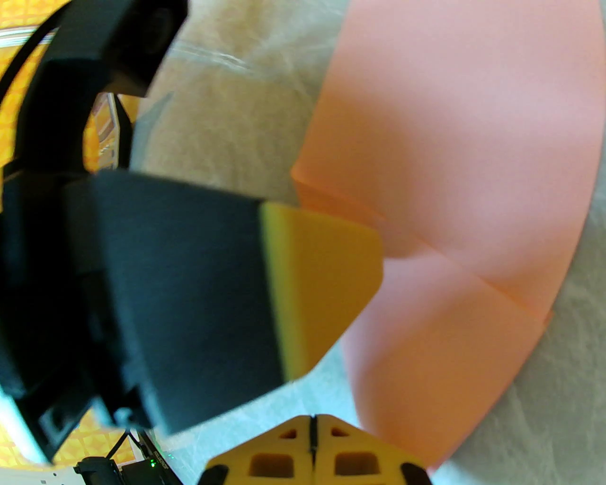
The Euclidean distance from the paper at (450,165) to the surface at (266,115) measures 8.8 cm.
Looking through the camera, the paper at (450,165) is about 7.9 cm away.
Measured point to point, the surface at (502,460) and the surface at (350,70) are 14.1 cm apart.
Looking at the surface at (350,70) and the surface at (502,460), the one further back is the surface at (350,70).
Measured point to point, the surface at (405,140) and the surface at (365,143) are 1.5 cm apart.
The surface at (405,140) is at a depth of 8.7 cm.
The distance between the lens and the surface at (266,115) is 13.1 cm.
From the camera, the surface at (365,143) is more distant than the surface at (500,386) by 2.7 cm.
